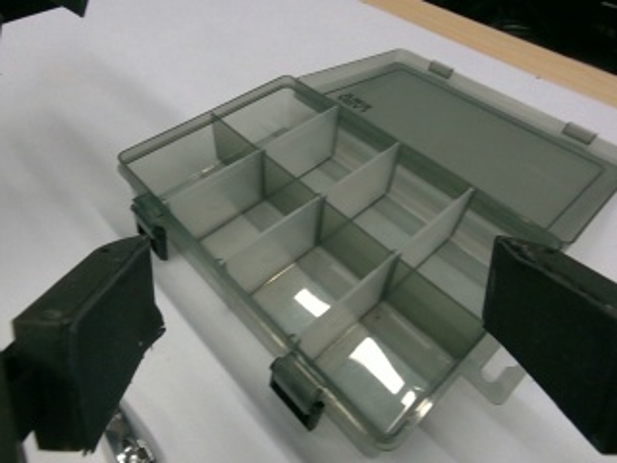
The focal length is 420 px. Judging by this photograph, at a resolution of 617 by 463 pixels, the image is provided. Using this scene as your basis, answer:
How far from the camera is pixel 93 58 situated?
36.0 centimetres

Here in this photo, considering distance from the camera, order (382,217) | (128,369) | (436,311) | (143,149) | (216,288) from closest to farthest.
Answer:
1. (128,369)
2. (436,311)
3. (216,288)
4. (143,149)
5. (382,217)

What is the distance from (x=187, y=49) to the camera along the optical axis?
1.241ft

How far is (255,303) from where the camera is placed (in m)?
0.173

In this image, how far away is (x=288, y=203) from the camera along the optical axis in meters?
0.243

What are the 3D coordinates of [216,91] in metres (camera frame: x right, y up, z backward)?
(-0.076, 0.115, -0.340)

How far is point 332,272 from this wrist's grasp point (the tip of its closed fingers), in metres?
0.121

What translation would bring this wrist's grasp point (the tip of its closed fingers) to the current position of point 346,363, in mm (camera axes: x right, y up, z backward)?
(16, -54, -87)

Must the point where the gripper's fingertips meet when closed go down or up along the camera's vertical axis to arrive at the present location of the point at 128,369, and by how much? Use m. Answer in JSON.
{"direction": "down", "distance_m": 0.018}

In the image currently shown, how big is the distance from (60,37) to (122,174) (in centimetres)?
25.7

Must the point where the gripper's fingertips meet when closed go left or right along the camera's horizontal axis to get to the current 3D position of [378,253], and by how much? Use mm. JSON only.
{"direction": "right", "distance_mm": 31}

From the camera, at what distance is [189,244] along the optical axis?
196mm

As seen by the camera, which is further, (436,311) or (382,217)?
(382,217)

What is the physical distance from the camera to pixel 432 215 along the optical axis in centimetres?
25.7

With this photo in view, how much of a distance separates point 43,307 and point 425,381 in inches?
6.87

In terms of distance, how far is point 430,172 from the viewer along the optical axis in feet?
0.785

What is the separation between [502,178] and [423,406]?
18.8 centimetres

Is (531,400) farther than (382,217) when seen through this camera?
No

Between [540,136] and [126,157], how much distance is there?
288mm

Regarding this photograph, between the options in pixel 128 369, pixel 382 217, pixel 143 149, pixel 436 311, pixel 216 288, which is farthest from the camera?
pixel 382 217

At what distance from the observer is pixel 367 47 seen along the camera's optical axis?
0.397 metres

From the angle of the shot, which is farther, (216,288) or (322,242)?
(322,242)

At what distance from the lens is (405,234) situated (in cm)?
25.4

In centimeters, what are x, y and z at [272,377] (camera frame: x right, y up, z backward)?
(-1.5, -6.1, -17.4)

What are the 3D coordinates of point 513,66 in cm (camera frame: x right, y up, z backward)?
(20.2, 16.3, -42.4)

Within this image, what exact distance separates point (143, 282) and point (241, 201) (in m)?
0.167

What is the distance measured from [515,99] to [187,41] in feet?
0.950
